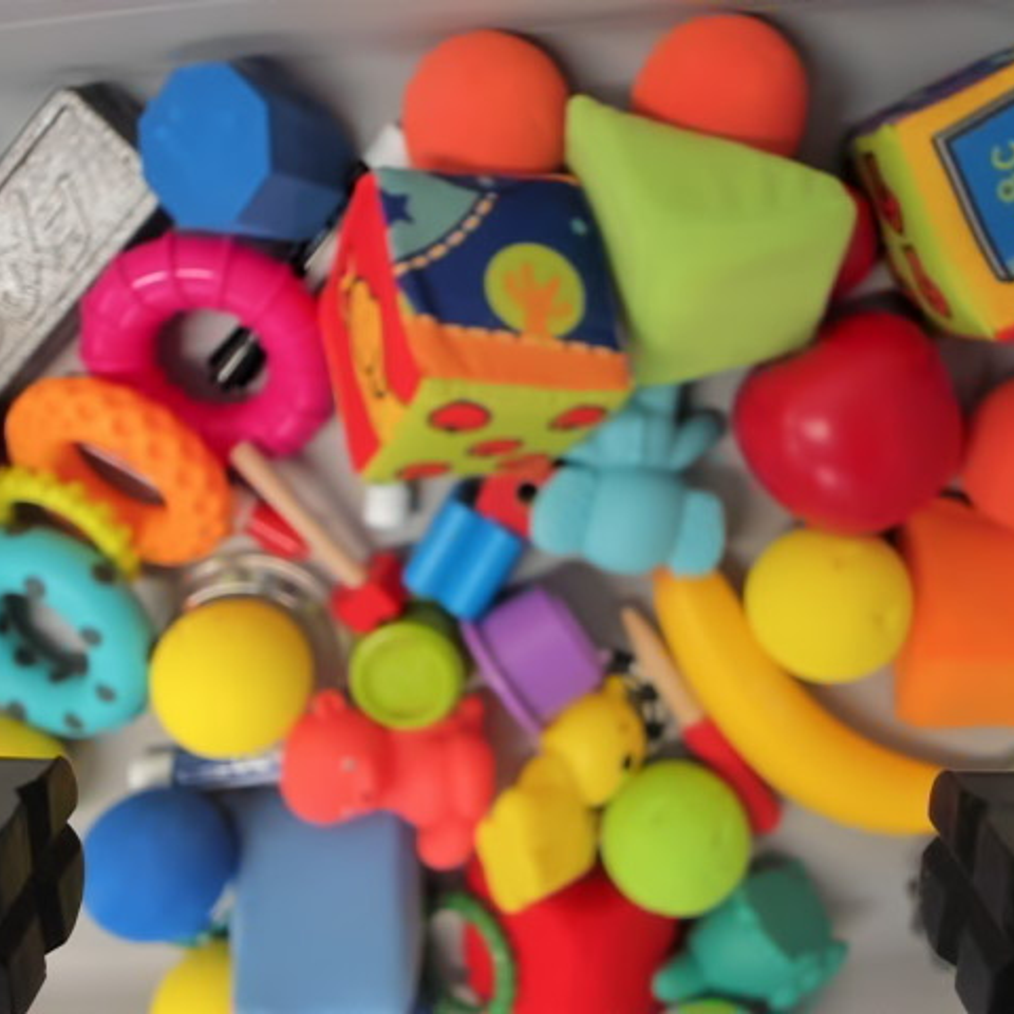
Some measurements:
Looking at the green ball near x=677, y=829, how wide is it? I need it in inches. Round it. -> 2 inches
Give the depth of the green ball near x=677, y=829 relative to the camera. I need it in inches. Round it. -> 17 inches
